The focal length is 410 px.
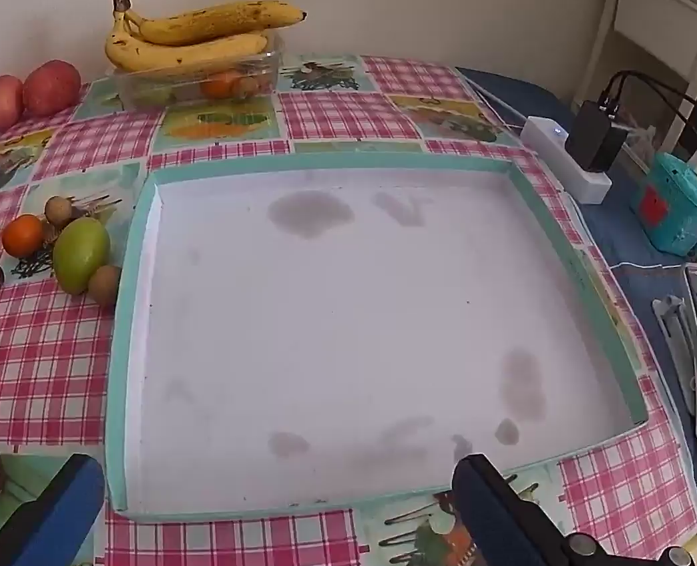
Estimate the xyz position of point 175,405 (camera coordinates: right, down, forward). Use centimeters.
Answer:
(-8.7, 6.2, 18.8)

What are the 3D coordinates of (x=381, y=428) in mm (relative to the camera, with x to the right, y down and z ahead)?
(18, 72, 197)

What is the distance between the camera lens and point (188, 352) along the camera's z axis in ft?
0.681

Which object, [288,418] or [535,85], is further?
[535,85]

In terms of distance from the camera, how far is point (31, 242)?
0.230 metres

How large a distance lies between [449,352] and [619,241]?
24.5 cm

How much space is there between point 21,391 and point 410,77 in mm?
525

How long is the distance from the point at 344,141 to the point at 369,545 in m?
0.305

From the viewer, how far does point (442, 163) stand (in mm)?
312

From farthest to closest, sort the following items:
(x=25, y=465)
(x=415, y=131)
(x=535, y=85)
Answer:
(x=535, y=85)
(x=415, y=131)
(x=25, y=465)

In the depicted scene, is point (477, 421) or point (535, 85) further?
point (535, 85)

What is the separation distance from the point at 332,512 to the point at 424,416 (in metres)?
0.069

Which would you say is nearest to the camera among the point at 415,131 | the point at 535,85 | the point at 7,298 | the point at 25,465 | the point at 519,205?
the point at 25,465

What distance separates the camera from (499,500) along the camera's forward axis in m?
0.075

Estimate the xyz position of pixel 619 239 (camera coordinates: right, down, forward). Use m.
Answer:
(0.264, -0.050, 0.333)

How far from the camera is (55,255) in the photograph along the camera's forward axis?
0.694 feet

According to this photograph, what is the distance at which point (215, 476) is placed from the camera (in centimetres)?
16.9

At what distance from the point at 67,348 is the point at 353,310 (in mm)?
174

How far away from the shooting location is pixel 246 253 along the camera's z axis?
0.257 meters

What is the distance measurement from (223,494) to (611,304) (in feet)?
1.009

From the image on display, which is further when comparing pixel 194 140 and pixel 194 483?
pixel 194 140

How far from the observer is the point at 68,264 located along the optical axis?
20.9cm

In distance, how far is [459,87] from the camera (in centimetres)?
48.3
